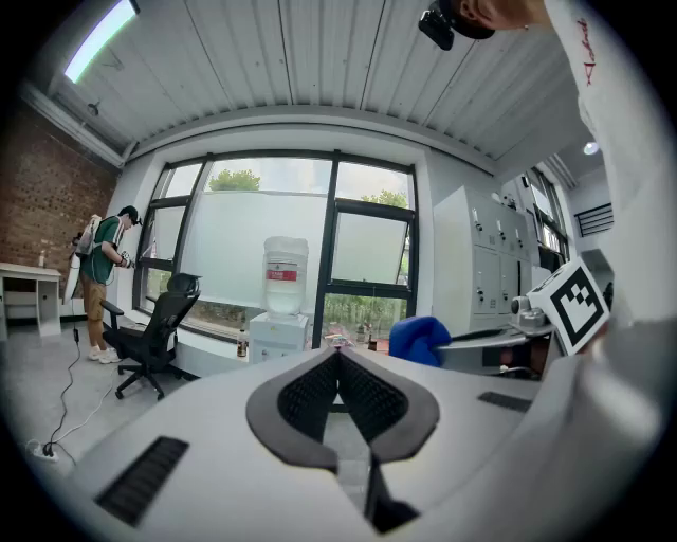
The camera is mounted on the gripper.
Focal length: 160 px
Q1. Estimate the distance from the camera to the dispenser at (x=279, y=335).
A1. 78.1 centimetres

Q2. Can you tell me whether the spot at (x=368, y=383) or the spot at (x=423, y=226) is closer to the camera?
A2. the spot at (x=368, y=383)

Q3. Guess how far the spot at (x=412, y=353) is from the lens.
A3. 14.7 centimetres

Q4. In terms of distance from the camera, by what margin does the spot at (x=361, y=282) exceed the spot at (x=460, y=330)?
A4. 62.2 centimetres

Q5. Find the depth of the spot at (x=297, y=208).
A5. 160.4 centimetres

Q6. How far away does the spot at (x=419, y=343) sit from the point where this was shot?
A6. 15.1 centimetres

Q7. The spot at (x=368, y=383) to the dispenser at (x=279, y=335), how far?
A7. 82.7 centimetres

